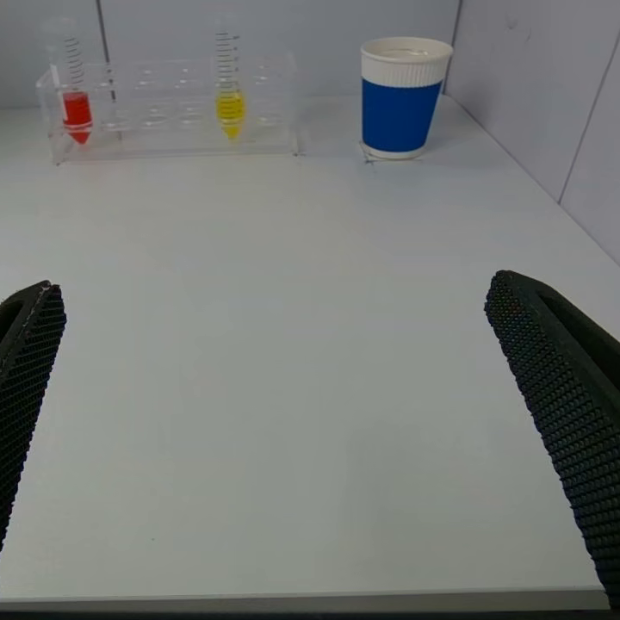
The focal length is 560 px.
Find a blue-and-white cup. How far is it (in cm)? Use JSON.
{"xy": [406, 61], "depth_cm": 45.4}
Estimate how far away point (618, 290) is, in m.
0.352
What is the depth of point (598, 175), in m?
0.393
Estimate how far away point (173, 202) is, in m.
0.468
